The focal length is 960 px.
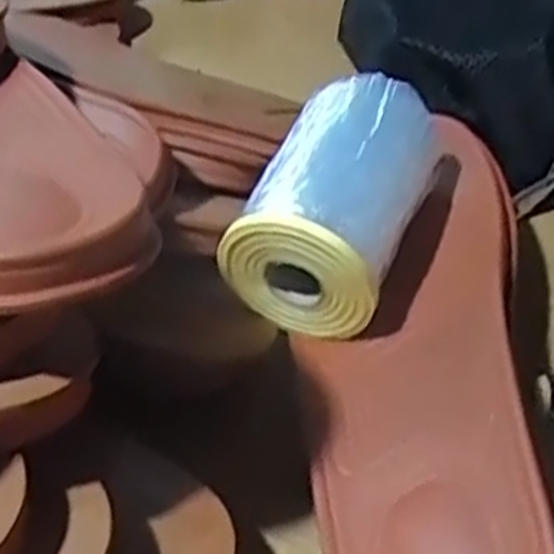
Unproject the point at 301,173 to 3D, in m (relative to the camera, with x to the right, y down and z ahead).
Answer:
(0.010, -0.043, 0.396)

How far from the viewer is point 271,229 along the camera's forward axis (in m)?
0.376

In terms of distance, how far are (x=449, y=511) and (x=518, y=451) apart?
0.104ft

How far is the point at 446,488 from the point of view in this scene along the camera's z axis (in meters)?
0.343

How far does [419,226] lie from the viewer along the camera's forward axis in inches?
17.41

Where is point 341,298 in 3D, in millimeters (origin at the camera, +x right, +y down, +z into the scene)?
(26, 9, 390)

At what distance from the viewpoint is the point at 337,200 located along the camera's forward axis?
386mm

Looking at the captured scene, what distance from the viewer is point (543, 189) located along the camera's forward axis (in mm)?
487

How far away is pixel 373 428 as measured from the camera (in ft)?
1.211

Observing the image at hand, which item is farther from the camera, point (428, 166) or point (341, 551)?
point (428, 166)

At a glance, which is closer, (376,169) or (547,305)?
(376,169)

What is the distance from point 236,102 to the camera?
52.1cm

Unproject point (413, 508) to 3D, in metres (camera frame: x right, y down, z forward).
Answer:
(0.048, 0.081, 0.342)

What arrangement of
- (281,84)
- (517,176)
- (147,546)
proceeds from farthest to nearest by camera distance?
(281,84), (517,176), (147,546)

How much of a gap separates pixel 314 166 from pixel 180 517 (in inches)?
6.03

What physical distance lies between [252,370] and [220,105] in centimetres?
17.0

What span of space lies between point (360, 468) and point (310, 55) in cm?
41.0

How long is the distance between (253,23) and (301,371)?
0.397 metres

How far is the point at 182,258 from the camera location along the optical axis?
0.421 m

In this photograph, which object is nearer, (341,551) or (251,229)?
(341,551)

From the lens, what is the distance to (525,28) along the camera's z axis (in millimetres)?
494

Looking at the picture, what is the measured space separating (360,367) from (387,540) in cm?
8.0

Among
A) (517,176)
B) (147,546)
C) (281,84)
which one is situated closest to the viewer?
(147,546)
